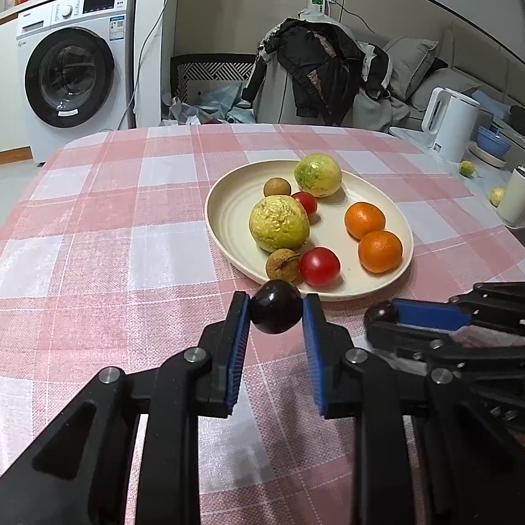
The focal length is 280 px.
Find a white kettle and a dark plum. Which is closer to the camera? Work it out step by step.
White kettle: at (452, 123), depth: about 82.0 cm
Dark plum: at (277, 313), depth: about 12.4 cm
Depths: 12.4 < 82.0
Answer: dark plum
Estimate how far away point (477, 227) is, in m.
0.350
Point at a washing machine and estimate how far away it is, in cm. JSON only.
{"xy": [71, 72], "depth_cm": 107.8}
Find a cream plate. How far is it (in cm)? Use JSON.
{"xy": [233, 210], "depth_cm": 28.2}
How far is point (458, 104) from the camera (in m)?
0.775
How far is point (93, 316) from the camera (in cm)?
17.1
